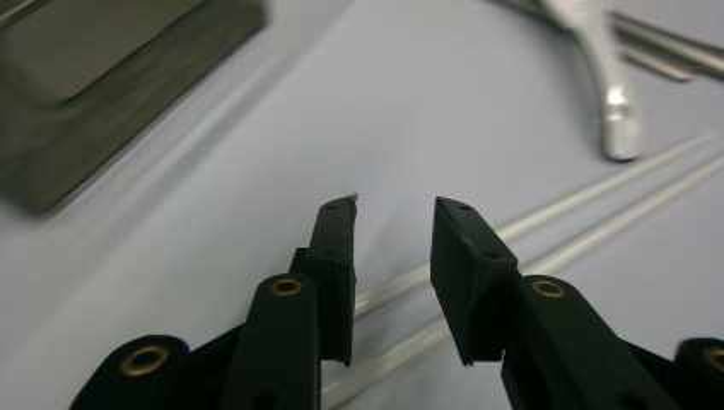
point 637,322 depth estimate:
131 millimeters
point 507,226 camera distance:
148 millimeters
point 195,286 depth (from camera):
137 millimeters
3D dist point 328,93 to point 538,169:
103 millimeters
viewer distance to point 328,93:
181 millimeters
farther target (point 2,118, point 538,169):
Point 538,169
